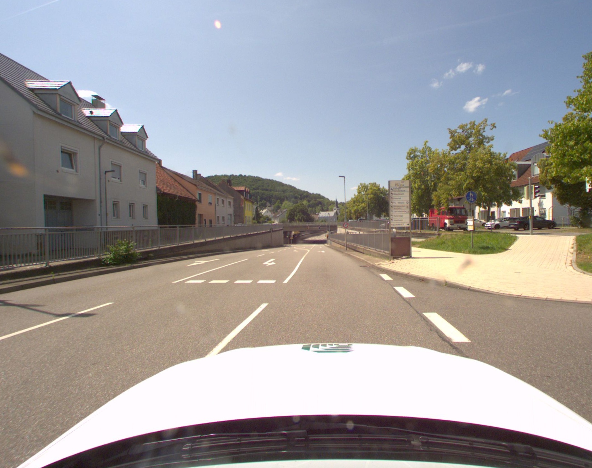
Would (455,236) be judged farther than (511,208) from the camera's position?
No

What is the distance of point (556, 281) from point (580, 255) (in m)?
5.28

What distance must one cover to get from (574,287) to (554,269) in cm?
273

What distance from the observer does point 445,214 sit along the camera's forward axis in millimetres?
27184

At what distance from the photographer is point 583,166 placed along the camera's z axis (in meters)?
10.0

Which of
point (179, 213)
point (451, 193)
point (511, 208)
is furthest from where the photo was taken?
point (511, 208)

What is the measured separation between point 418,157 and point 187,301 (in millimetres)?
32248

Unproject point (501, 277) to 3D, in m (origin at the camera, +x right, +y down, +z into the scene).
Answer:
(5.74, 1.20, 8.23)

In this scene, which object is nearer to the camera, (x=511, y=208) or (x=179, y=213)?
(x=179, y=213)

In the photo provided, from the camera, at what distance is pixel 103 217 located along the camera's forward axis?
2335 centimetres

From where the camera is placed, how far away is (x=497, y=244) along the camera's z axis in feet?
49.2

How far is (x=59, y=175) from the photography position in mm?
19443

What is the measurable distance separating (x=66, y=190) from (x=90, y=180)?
233cm

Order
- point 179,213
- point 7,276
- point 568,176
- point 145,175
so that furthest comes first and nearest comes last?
point 179,213 → point 145,175 → point 568,176 → point 7,276

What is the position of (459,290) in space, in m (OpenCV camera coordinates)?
(4.14, 1.39, 7.57)

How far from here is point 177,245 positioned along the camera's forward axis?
21.3 m

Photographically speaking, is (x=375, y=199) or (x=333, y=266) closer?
(x=333, y=266)

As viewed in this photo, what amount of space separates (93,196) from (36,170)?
4708 millimetres

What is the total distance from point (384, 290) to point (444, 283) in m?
1.85

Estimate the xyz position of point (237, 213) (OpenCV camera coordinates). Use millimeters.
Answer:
(-13349, -4803, 74773)

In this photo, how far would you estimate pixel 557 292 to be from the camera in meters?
6.40

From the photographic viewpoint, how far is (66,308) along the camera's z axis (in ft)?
22.4

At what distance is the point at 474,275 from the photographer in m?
8.82
